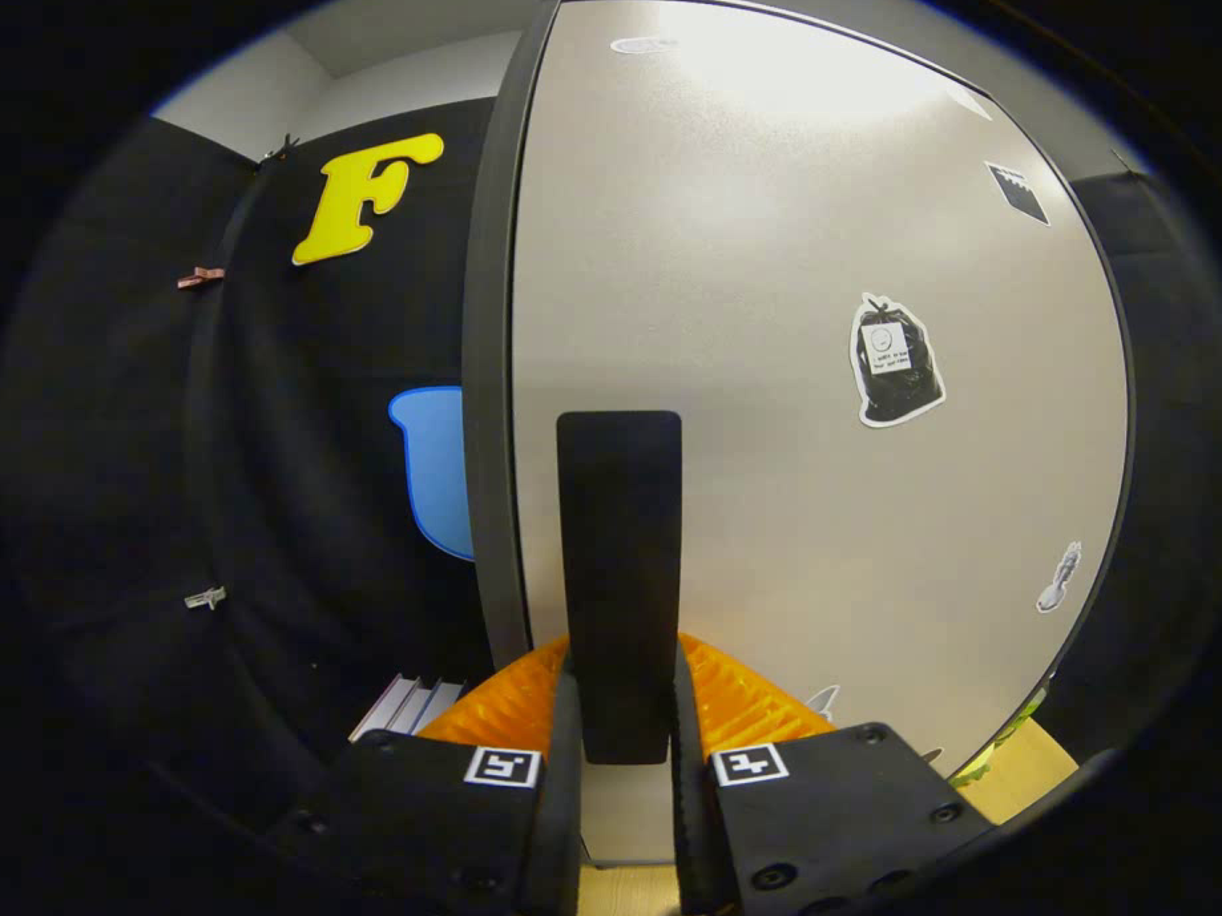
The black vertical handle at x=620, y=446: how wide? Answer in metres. 0.027 m
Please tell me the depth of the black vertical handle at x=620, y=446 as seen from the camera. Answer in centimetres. 9.3 cm
